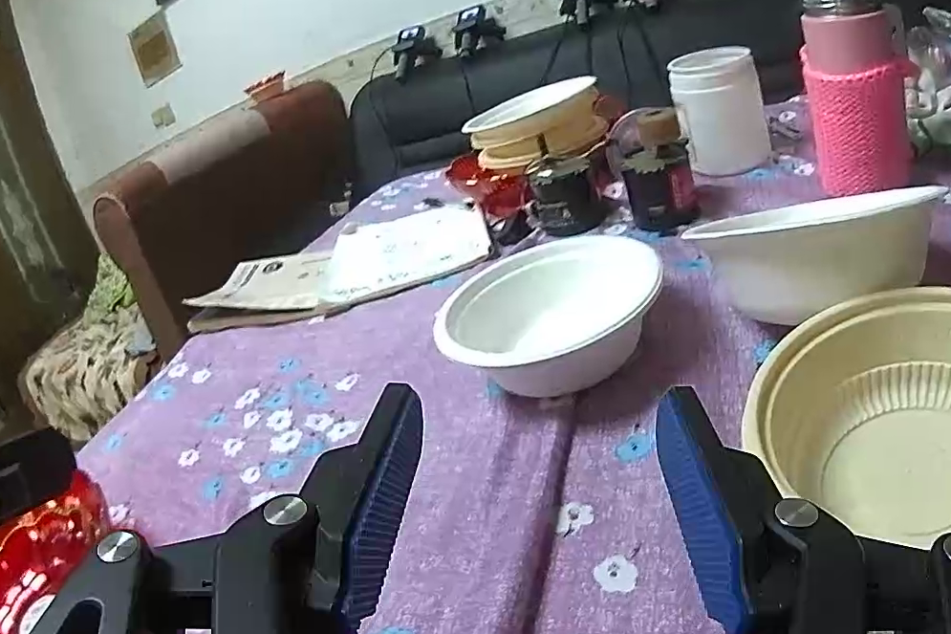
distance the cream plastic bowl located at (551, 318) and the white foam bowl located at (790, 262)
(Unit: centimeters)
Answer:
about 15.7 cm
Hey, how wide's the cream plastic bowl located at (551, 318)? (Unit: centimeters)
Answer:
about 11.6 cm
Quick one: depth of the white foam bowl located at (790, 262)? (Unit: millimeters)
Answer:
about 244 mm
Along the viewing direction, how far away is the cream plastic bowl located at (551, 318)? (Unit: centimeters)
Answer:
about 35.7 cm
